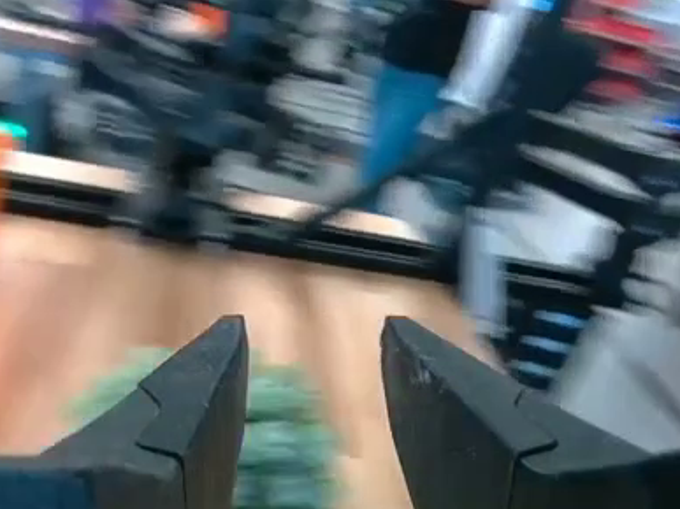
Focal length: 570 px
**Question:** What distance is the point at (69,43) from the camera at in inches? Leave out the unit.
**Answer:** 58.5

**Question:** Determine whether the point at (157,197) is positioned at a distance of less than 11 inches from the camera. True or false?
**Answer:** false

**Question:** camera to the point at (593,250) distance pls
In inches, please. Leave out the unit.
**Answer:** 33.3

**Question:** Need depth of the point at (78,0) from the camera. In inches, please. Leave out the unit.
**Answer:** 68.2

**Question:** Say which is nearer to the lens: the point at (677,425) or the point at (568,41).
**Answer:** point at (568,41)

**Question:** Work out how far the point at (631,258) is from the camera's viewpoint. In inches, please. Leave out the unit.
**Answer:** 32.0

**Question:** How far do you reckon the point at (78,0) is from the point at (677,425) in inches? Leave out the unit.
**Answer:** 98.8

